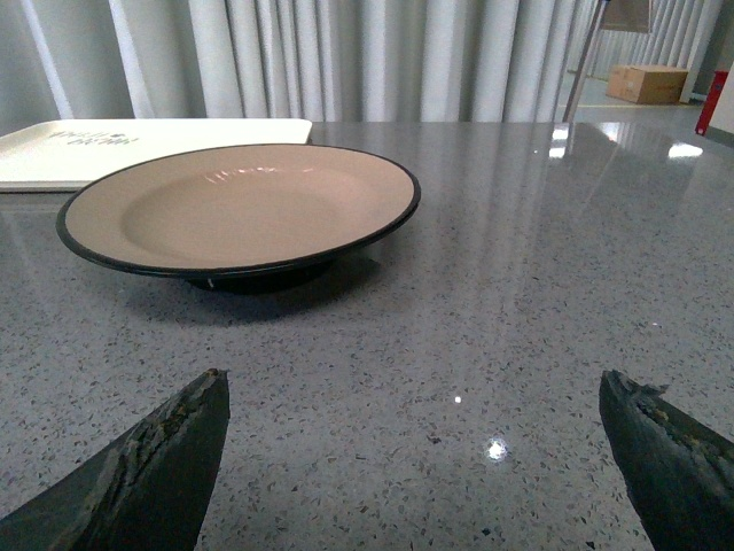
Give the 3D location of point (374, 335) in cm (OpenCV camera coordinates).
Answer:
(0.4, 2.9, 24.6)

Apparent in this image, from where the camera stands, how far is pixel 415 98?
744 mm

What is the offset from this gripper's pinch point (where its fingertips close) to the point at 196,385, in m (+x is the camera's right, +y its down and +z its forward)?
(-0.042, -0.002, -0.010)

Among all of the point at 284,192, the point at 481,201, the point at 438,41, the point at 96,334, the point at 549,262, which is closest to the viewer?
the point at 96,334

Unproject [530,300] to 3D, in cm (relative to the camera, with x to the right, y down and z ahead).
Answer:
(10.0, 1.2, 28.0)

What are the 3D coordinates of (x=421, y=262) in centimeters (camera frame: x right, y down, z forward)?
(3.8, -1.3, 32.1)

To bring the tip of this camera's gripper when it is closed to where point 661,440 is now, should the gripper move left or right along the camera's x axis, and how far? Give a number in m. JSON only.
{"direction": "right", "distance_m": 0.045}

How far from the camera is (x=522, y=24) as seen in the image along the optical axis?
66.9cm

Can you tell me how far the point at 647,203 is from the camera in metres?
0.427

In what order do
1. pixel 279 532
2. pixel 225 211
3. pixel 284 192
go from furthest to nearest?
pixel 284 192 → pixel 225 211 → pixel 279 532

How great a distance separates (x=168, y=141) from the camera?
1.927 feet

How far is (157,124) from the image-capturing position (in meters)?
0.670

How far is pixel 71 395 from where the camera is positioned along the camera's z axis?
206 mm

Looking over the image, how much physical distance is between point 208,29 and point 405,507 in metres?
0.699

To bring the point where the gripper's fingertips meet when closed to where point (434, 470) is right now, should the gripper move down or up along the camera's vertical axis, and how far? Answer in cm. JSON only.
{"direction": "down", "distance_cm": 5.0}

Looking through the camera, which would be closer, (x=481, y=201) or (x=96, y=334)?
(x=96, y=334)

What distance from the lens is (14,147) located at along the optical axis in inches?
21.77

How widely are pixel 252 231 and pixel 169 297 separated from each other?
3.10 inches

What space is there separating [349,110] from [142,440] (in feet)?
2.386

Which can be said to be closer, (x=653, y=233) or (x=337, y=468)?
(x=337, y=468)

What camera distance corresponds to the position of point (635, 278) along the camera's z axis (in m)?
0.306

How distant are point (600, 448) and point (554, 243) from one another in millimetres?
199

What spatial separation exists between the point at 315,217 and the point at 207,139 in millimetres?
344

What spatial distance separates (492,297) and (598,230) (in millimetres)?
154

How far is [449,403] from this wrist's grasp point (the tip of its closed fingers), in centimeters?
11.2

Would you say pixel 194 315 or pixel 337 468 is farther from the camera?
pixel 194 315

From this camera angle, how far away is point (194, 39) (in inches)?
26.26
